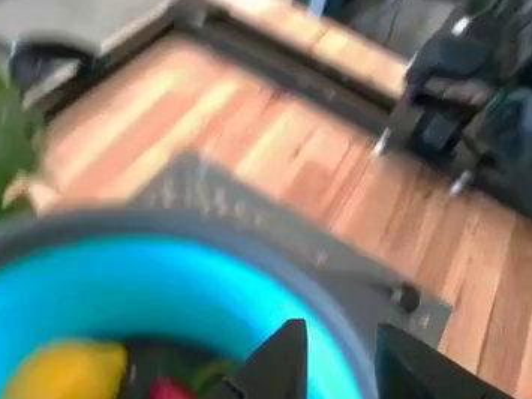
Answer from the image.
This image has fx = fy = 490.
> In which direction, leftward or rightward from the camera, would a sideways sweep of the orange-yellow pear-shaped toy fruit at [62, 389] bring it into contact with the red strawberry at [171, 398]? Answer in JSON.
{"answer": "rightward"}
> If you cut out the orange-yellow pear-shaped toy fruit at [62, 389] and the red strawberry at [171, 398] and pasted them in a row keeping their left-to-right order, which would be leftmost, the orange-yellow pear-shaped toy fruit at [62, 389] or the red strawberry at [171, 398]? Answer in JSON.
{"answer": "the orange-yellow pear-shaped toy fruit"}
